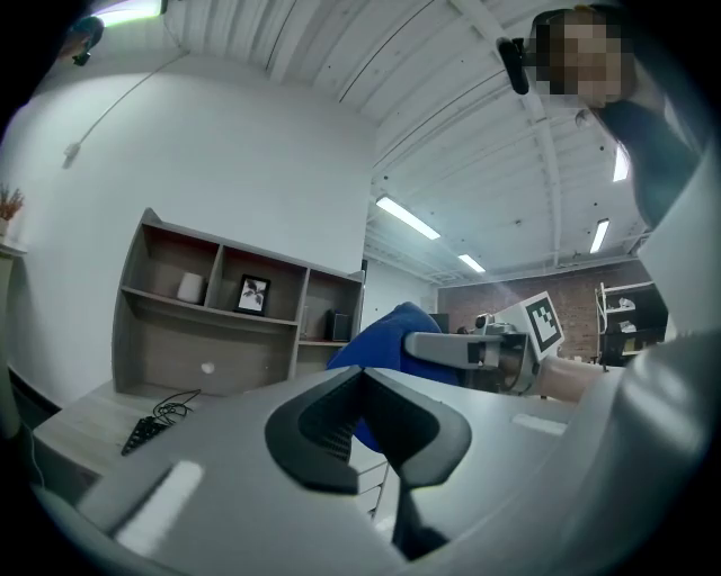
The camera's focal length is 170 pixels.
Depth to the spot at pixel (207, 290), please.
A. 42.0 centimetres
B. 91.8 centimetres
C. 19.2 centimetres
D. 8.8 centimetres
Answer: A.
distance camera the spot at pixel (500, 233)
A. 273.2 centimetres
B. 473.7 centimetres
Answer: A.
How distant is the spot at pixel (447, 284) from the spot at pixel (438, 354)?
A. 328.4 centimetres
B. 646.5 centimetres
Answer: B.
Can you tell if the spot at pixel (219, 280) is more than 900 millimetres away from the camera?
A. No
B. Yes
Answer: A.
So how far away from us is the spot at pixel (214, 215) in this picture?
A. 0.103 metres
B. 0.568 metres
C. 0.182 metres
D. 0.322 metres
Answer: B.
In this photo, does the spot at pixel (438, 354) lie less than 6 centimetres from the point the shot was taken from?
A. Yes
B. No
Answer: B.
